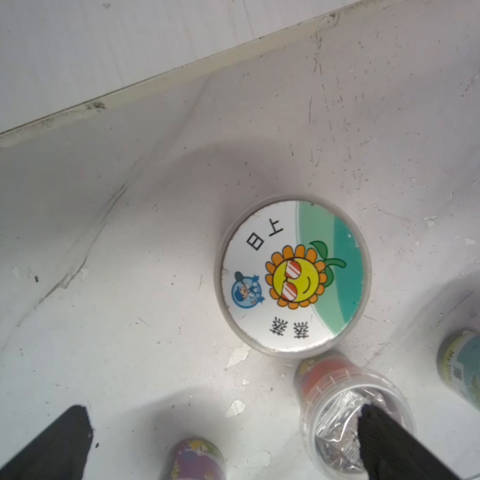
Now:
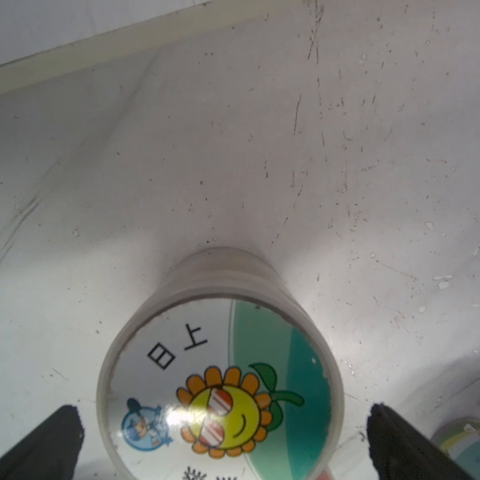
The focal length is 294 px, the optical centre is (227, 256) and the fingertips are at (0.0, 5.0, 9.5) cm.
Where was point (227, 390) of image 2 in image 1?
[297, 261]
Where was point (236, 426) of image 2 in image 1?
[304, 285]
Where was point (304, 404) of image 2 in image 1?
[346, 266]
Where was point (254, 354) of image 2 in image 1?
[312, 235]
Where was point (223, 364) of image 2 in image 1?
[293, 243]
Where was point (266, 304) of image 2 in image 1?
[317, 202]
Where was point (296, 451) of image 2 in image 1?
[344, 300]
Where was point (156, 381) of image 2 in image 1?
[252, 259]
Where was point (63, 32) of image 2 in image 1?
[176, 60]
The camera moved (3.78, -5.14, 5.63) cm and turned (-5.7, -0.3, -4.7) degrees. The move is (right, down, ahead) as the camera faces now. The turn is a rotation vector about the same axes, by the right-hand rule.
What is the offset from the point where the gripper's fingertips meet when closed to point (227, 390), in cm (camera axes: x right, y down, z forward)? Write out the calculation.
Same point in image 1: (297, 261)
Lens distortion: small
Without the rotation = (297, 261) rotated by (5.7, 0.3, 4.7) degrees = (299, 238)
Shift in y = 238 - 390 = -152 px
Pixels from centre = 238 - 256 = -18 px
Depth = (focal length * move down - pixels from centre * move ahead) / shift = (294 * (-5.14) - (-18) * 5.63) / (-152) = (-1511.16 - (-101.34)) / (-152) = -1409.82 / (-152) = 9.3 cm
Right of the camera: about 0.0 cm
Down from the camera: about 4.0 cm
Offset = (right, down, depth) - fingertips = (0.0, 4.0, 9.3) - (0.0, 5.0, 9.5) = (0.0, -1.0, -0.2) cm
Is that point where the fingertips would close? maybe
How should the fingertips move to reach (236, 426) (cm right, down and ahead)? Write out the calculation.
Same point in image 1: (304, 285)
Lens distortion: small
Without the rotation = (304, 285) rotated by (5.7, 0.3, 4.7) degrees = (304, 262)
Shift in y = 262 - 426 = -164 px
Pixels from centre = 262 - 256 = 6 px
Depth = (focal length * move down - pixels from centre * move ahead) / shift = (294 * (-5.14) - 6 * 5.63) / (-164) = (-1511.16 - 33.78) / (-164) = -1544.94 / (-164) = 9.4 cm
Right of the camera: about 0.3 cm
Down from the camera: about 5.1 cm
Offset = (right, down, depth) - fingertips = (0.3, 5.1, 9.4) - (0.0, 5.0, 9.5) = (0.3, 0.1, -0.1) cm
Is that point where the fingertips would close? yes
